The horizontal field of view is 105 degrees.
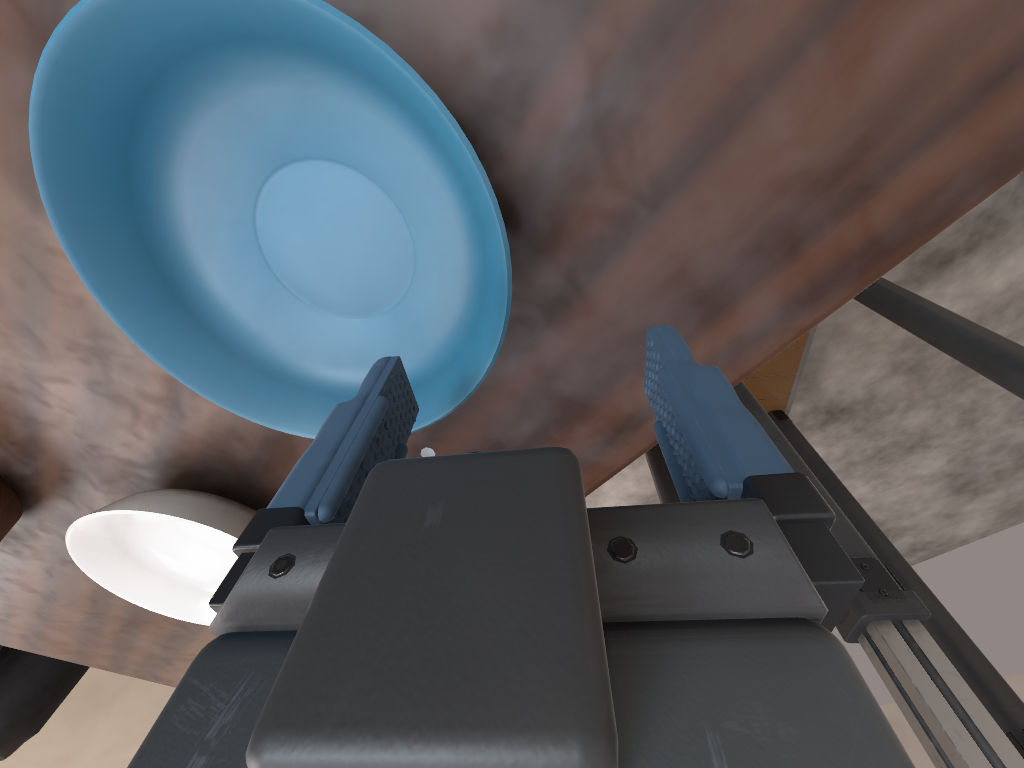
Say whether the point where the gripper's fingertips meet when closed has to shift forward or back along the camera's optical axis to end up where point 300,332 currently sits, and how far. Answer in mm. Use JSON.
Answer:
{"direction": "forward", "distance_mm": 73}

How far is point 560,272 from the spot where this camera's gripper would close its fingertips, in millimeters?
85

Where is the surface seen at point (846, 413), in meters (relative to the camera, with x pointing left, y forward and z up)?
(-1.225, 1.438, -0.108)

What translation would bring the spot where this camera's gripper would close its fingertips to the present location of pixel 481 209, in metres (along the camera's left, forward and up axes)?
(0.017, 0.003, 0.067)

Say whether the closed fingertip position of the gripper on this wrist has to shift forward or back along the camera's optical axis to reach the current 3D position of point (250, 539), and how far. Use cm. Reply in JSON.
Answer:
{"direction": "back", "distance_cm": 7.0}

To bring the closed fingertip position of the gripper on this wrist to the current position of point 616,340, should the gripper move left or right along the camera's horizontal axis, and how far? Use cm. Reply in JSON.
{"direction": "right", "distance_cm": 5.9}

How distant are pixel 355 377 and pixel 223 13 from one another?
16.1 centimetres

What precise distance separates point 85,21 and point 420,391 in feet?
0.576

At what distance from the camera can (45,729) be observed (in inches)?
111.55

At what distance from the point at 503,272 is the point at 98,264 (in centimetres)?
18.0

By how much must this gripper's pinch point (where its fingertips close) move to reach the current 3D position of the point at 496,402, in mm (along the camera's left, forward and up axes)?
(15, 114, -18)

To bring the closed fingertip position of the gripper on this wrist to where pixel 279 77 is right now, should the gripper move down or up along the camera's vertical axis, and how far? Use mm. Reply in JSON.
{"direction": "up", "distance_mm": 118}

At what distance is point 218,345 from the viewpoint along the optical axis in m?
0.216

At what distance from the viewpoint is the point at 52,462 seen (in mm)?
329

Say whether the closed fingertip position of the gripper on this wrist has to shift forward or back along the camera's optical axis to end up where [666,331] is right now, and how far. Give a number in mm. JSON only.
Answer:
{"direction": "back", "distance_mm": 20}

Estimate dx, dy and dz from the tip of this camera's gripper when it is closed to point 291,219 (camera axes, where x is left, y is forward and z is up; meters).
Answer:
(0.117, 0.043, 0.079)

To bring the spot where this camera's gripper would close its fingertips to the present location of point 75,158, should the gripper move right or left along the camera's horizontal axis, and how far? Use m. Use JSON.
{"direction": "left", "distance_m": 0.174}

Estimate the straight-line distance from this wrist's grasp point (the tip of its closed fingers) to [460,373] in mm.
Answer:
59

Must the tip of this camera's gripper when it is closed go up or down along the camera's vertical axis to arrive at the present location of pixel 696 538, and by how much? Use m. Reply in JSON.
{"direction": "down", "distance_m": 0.030}

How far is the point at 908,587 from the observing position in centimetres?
80.3
